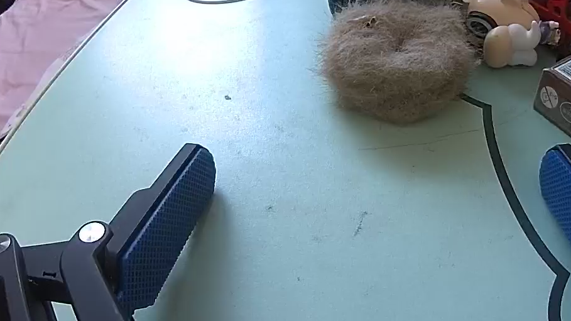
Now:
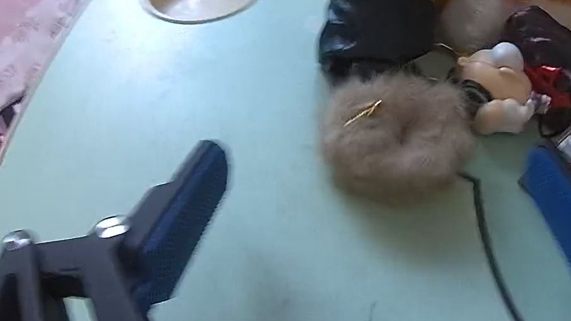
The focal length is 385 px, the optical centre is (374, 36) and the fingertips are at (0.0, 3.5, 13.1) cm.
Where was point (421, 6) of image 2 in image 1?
out of view
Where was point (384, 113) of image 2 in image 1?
[380, 25]
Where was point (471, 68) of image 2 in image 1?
[475, 1]
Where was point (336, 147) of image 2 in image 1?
[332, 56]
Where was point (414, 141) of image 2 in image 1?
[408, 46]
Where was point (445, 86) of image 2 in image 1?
[443, 8]
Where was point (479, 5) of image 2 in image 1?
out of view
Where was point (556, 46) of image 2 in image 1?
out of view
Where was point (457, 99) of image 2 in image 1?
[456, 17]
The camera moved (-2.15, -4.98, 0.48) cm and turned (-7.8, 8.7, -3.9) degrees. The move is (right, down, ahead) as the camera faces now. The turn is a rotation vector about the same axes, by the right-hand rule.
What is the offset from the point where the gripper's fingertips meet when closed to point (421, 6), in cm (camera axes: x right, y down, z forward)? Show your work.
Same point in image 1: out of view, so can't triangulate
Depth by eye ≈ 16.3 cm
Right of the camera = (x − centre x) × depth ÷ focal length = (421 − 374) × 16.3 ÷ 385 = 2.0 cm
Down from the camera = (y − centre y) × depth ÷ focal length = (6 − 36) × 16.3 ÷ 385 = -1.3 cm
From the fingertips = (right, down, depth) − fingertips = (2.0, -1.3, 16.3) − (0.0, 3.5, 13.1) = (2.0, -4.8, 3.2) cm
Would the fingertips close on that exact spot? no
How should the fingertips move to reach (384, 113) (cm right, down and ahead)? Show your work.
Same point in image 1: (380, 25)
Lens distortion: small
With the camera's turn undone = (380, 25) rotated by (7.8, -8.7, 3.9) degrees = (323, -30)
Parallax in y = -30 − 113 = -143 px
Pixels from centre = -30 − 36 = -66 px
Depth = (focal length × move down − pixels from centre × move ahead) ÷ parallax = (385 × (-4.98) − (-66) × 0.48) ÷ (-143) = (-1917.3 − (-31.68)) ÷ (-143) = -1885.62 ÷ (-143) = 13.2 cm
Right of the camera = (x − centre x) × depth ÷ focal length = (384 − 374) × 13.2 ÷ 385 = 0.3 cm
Down from the camera = (y − centre y) × depth ÷ focal length = (113 − 36) × 13.2 ÷ 385 = 2.6 cm
From the fingertips = (right, down, depth) − fingertips = (0.3, 2.6, 13.2) − (0.0, 3.5, 13.1) = (0.3, -0.9, 0.1) cm
Would the fingertips close on that exact spot? yes
